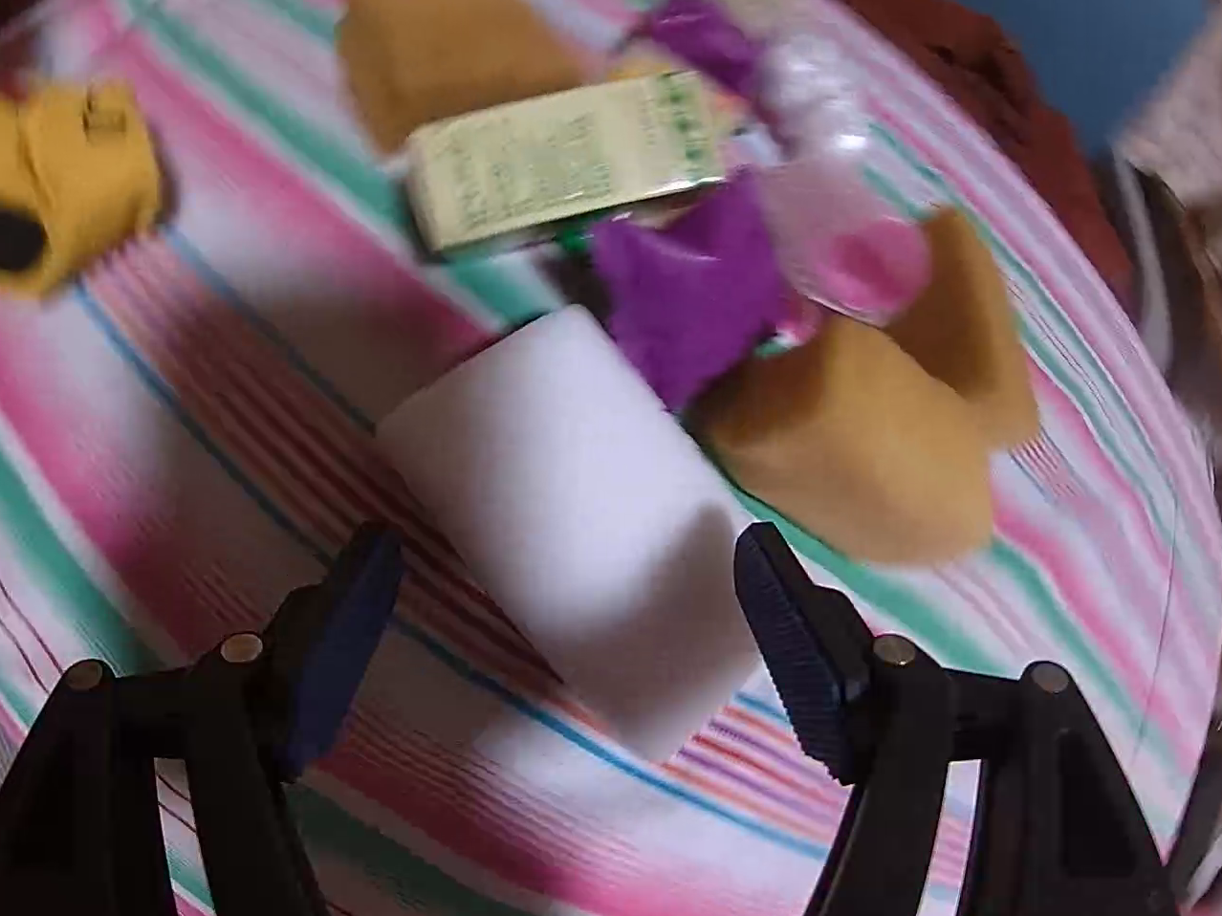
The breadth of the white foam block seen at 543,456 is about 0.052 m.
